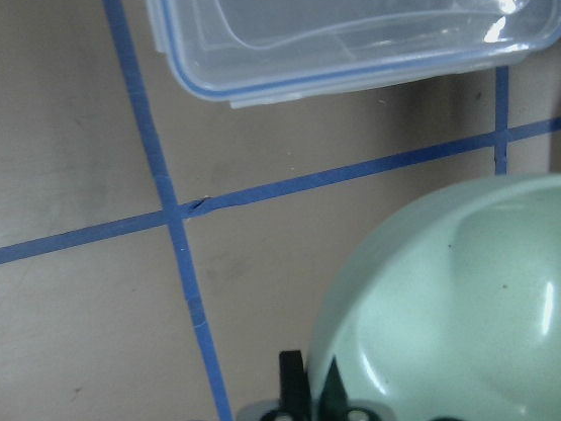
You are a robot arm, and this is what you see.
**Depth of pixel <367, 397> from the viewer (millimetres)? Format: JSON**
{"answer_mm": 189}

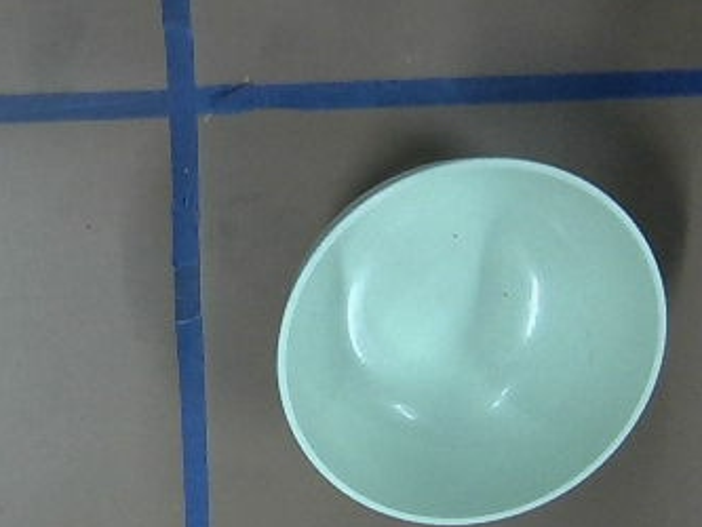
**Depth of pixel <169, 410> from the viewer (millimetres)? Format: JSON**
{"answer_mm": 387}

